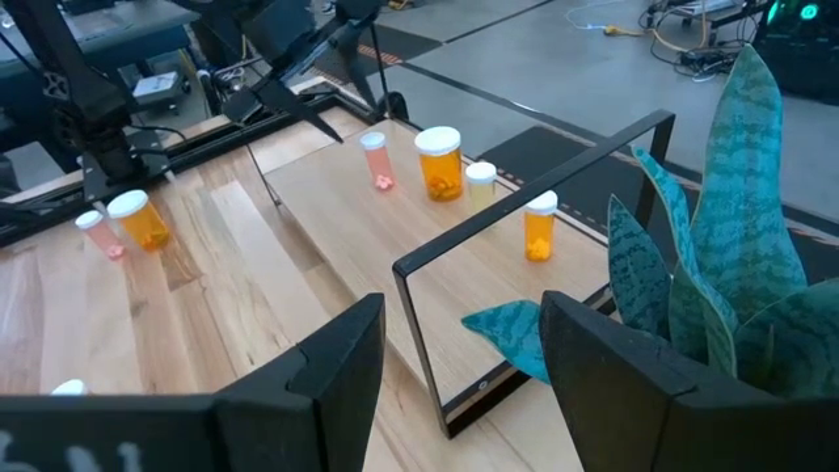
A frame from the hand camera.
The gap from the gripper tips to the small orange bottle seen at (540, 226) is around 0.250 metres.
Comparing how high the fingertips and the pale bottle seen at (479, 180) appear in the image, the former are lower.
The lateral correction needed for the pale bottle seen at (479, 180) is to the right.
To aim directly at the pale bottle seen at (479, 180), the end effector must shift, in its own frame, down.
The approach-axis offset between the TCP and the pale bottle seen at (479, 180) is 0.264 metres.
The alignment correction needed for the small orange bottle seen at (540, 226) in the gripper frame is 0.084 metres to the right and 0.056 metres down.
